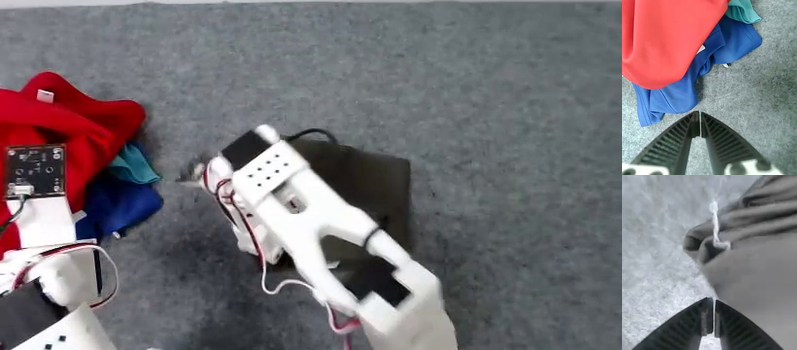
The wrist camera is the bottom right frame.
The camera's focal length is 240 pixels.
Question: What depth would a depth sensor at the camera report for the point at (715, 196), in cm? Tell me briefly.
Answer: 12.7cm from the camera.

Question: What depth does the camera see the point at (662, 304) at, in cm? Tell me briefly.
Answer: About 19.5cm.

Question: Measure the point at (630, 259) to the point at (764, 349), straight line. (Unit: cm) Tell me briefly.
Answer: roughly 11.5cm

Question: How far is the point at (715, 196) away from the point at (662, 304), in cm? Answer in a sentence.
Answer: I'd say 10.5cm.

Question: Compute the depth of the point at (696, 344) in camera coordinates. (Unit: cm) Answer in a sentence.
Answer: The depth is 11.0cm.

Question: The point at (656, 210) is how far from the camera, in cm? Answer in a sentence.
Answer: The point at (656, 210) sits about 14.0cm away.

